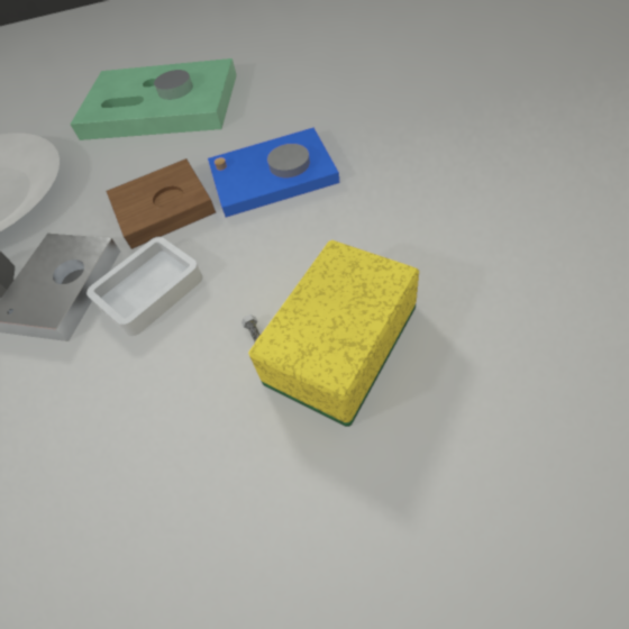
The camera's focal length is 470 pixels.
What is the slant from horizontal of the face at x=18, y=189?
0 degrees.

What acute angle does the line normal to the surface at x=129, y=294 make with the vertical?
0 degrees.

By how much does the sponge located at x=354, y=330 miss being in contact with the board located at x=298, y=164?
0.097 m.

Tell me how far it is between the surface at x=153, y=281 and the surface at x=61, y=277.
0.077 m.

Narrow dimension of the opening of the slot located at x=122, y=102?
0.018 m.

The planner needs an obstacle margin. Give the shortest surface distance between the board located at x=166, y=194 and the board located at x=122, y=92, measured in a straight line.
0.064 m.

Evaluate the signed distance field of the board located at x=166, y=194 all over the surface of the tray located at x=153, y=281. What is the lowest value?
0.017 m.

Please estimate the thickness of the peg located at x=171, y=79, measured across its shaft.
0.037 m.

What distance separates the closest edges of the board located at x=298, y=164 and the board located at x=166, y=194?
0.006 m.

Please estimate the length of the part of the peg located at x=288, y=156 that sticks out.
0.008 m.

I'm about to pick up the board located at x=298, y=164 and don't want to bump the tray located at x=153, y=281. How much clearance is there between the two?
0.053 m.

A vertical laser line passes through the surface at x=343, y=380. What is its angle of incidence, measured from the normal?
0 degrees.

